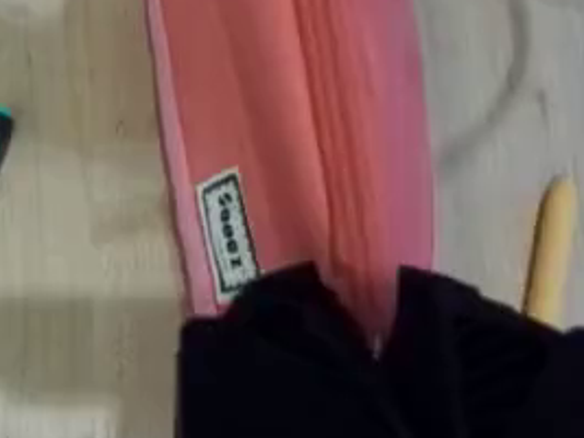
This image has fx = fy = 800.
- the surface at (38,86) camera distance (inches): 10.8
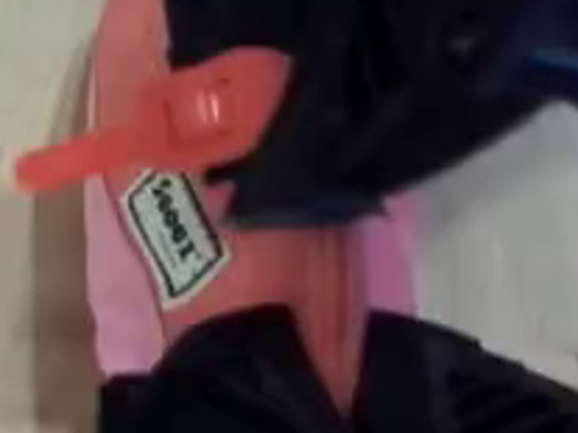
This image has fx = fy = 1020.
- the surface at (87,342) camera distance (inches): 10.8
